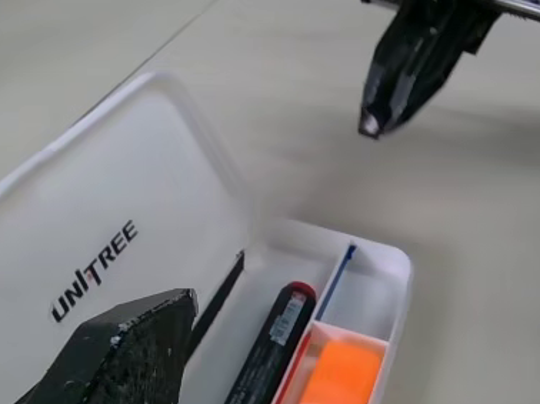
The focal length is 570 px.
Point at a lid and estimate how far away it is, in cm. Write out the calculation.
Pixel: (346, 371)
Opposite edges: (314, 370), (372, 390)
Size in the image = √((372 − 314)² + (390 − 370)²) = 61 px
Physical size ≈ 2.6 cm
Distance = focal length × physical size ÷ size in the image = 570 × 2.6 ÷ 61 = 24.3 cm
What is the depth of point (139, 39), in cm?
47.8
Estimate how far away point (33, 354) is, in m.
0.192
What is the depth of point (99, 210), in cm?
22.1
